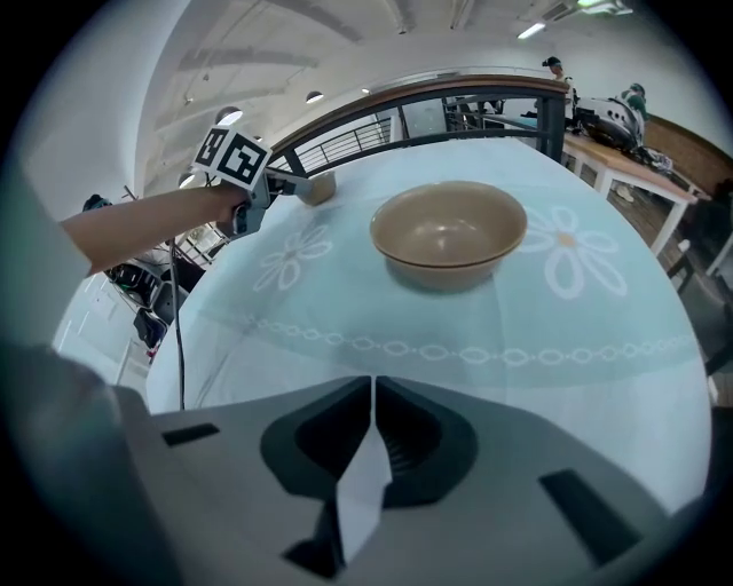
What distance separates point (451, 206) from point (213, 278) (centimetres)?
58.0cm.
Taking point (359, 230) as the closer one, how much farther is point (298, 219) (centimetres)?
13.1cm.
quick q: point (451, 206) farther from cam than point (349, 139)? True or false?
False.
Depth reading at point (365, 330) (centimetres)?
14.1cm.
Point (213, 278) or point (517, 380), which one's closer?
Point (517, 380).
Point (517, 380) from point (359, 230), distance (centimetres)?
24.2cm.
